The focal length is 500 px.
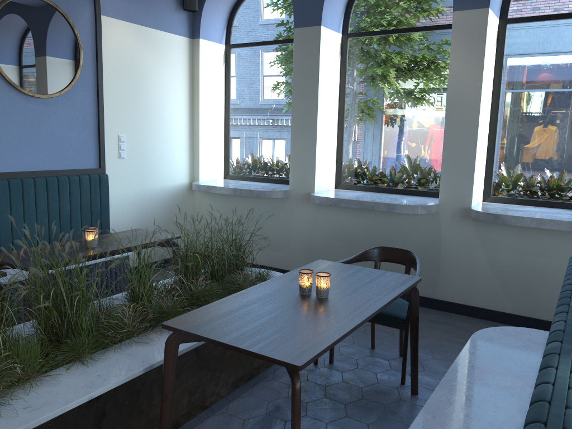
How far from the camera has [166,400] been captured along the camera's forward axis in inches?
85.9

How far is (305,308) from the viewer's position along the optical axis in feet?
7.79

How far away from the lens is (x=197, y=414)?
2.79m

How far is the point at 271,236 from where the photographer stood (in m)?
5.59

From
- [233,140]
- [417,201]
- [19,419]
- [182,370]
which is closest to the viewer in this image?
[19,419]

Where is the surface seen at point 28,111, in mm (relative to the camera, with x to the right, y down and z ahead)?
(-2231, -892, 4287)

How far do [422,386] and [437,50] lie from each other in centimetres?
326

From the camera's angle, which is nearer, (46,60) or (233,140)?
(46,60)

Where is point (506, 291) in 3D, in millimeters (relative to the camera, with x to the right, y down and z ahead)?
(1922, 670, 4321)

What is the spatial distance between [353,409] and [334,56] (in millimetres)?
3702

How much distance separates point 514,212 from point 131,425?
10.9ft

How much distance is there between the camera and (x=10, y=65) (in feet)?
13.5

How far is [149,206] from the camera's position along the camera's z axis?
5.58 metres

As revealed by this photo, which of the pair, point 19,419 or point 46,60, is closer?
point 19,419

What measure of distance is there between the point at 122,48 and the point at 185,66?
0.92 m

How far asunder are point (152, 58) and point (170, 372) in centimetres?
411

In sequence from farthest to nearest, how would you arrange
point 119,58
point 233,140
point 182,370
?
1. point 233,140
2. point 119,58
3. point 182,370

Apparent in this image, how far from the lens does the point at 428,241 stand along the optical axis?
4637 mm

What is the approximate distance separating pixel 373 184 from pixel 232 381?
302cm

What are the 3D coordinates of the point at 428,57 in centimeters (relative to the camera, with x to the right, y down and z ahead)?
(141, -157, 493)

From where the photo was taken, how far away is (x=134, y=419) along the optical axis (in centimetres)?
236

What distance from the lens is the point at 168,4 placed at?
5502mm

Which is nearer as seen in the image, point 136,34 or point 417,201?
point 417,201
